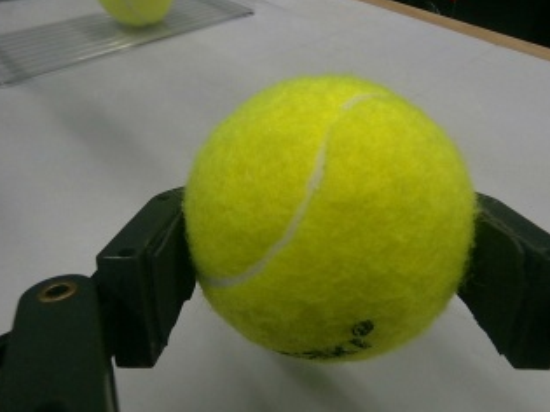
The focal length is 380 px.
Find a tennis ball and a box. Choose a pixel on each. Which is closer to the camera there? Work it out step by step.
Tennis ball: at (329, 196), depth ≈ 5.5 cm
Box: at (23, 34), depth ≈ 32.6 cm
Depths: 5.5 < 32.6
Closer: tennis ball
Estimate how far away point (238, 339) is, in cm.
14.2
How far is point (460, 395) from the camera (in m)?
0.131
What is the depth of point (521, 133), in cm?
25.5
